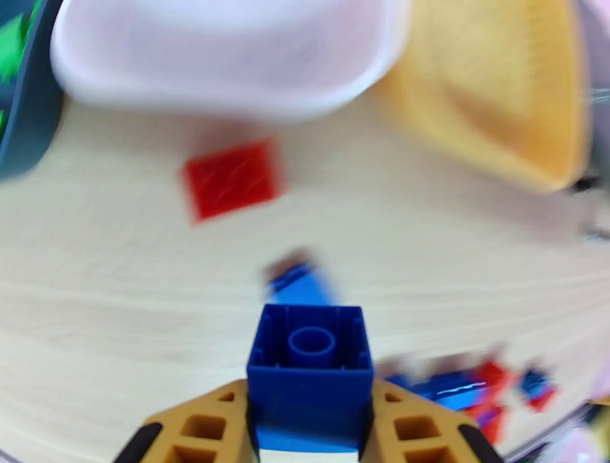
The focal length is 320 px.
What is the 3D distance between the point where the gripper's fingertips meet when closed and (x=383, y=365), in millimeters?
155

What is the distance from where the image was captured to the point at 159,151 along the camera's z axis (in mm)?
165

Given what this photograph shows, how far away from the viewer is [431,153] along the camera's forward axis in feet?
0.653

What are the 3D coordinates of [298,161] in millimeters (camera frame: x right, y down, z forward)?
(-5, -44, 183)

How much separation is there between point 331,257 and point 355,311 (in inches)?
4.10

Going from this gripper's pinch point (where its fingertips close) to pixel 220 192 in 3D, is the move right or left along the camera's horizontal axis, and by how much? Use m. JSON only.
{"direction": "left", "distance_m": 0.046}

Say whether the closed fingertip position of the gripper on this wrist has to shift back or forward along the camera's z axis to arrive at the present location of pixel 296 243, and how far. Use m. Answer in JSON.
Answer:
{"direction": "forward", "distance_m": 0.103}

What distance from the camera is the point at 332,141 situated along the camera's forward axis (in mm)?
185

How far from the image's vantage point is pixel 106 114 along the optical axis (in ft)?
0.501

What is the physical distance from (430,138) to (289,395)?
165mm

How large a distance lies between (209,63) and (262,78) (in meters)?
0.033

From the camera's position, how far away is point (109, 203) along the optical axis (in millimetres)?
165

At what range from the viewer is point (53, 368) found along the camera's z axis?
173 millimetres

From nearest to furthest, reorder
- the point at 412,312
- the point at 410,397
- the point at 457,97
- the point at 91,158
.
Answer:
the point at 410,397 < the point at 91,158 < the point at 457,97 < the point at 412,312

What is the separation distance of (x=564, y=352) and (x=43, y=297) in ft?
1.867

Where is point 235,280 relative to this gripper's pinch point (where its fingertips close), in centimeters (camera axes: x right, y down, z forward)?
(-4.6, -2.3, 10.0)

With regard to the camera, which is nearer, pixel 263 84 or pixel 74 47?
pixel 74 47

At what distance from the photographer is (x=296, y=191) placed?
0.186 metres

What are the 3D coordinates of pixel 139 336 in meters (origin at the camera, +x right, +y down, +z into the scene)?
(-0.112, 0.065, 0.184)

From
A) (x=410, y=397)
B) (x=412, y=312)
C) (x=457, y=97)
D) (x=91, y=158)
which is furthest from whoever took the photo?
(x=412, y=312)

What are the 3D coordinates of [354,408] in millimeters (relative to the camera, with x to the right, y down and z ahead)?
(12, 45, 75)

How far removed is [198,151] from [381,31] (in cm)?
11.7

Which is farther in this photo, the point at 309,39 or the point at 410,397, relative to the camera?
the point at 309,39

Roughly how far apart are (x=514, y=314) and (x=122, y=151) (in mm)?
343

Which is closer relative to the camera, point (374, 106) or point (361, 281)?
point (374, 106)

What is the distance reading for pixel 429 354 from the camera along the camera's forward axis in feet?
0.767

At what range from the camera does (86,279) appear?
0.555ft
